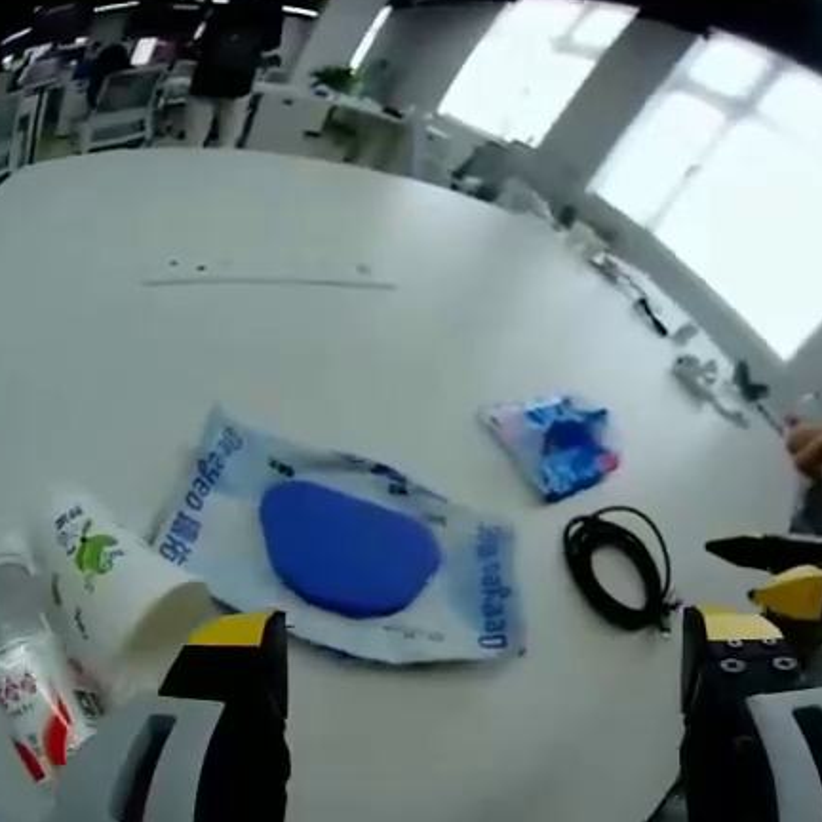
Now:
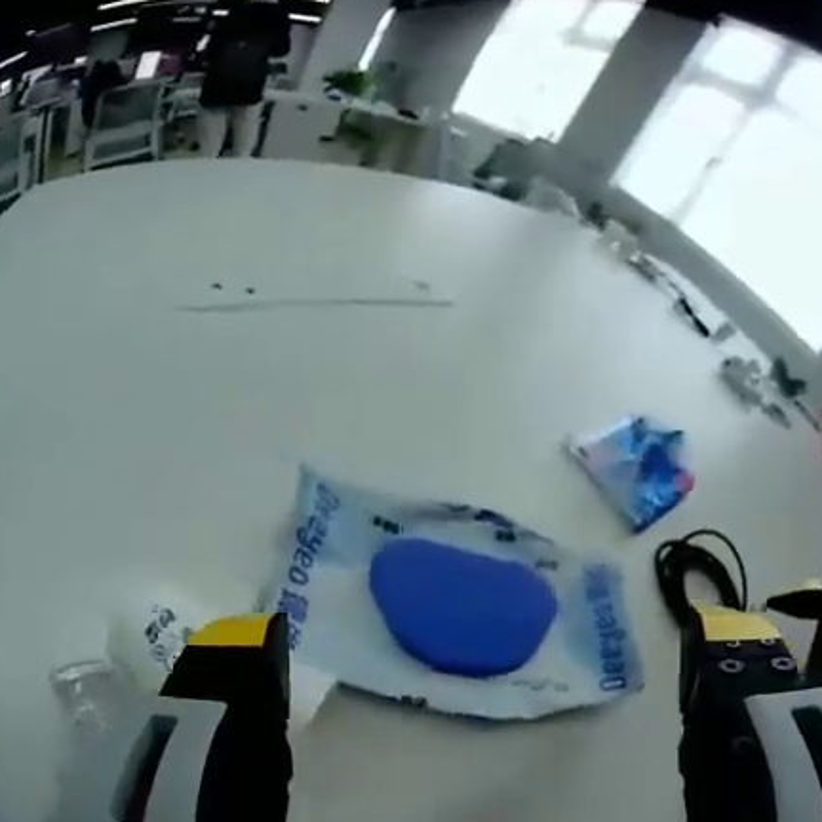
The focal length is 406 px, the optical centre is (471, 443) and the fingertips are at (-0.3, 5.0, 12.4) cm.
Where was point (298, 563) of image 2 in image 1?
[195, 490]
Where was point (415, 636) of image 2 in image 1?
[295, 570]
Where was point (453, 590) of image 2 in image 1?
[336, 532]
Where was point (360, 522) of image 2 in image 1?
[257, 462]
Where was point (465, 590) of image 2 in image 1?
[348, 533]
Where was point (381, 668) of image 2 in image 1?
[259, 595]
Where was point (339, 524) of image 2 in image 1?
[237, 461]
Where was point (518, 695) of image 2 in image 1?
[388, 639]
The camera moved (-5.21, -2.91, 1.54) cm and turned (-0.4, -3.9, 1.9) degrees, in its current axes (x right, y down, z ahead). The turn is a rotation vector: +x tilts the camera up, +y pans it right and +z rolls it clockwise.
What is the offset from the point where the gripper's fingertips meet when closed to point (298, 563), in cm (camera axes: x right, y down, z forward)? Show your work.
In image 1: (195, 490)
Lens distortion: large, but it has little effect on this depth
With the camera's turn undone = (195, 490) rotated by (0.4, 3.9, -1.9) degrees = (235, 494)
Parallax in y = 494 - 563 = -69 px
Pixels from centre = 494 - 443 = 51 px
Depth = (focal length · move down - pixels from centre · move ahead) / parallax = (406 · (-2.91) - 51 · 1.54) / (-69) = (-1181.46 - 78.54) / (-69) = -1260 / (-69) = 18.3 cm
Right of the camera ≈ -8.7 cm
Down from the camera ≈ 6.0 cm
From the fingertips = (right, down, depth) - fingertips = (-8.7, 6.0, 18.3) - (-0.3, 5.0, 12.4) = (-8.4, 1.0, 5.9) cm
Would closing now pinch that exact spot? no
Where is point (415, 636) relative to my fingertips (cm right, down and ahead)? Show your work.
In image 1: (295, 570)
Lens distortion: too large to triangulate
Depth ≈ 18.7 cm
Right of the camera ≈ -2.8 cm
Down from the camera ≈ 9.7 cm
From the fingertips = (right, down, depth) - fingertips = (-2.8, 9.7, 18.7) - (-0.3, 5.0, 12.4) = (-2.5, 4.7, 6.3) cm
Would closing now pinch that exact spot? no
